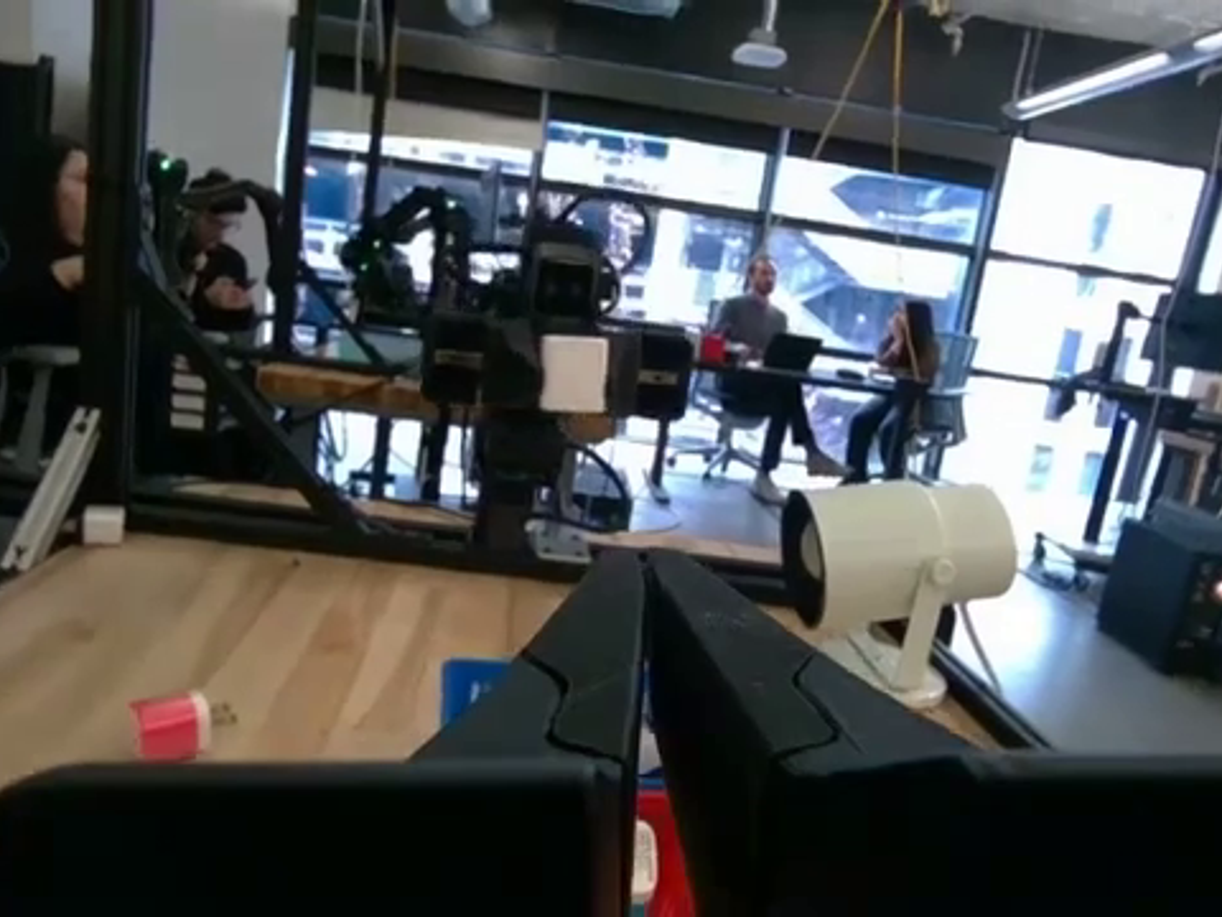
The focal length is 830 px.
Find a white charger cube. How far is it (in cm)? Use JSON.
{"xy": [574, 355], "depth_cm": 57.0}
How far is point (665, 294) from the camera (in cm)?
438.5
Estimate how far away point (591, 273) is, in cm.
58.5
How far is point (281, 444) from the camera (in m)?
0.740
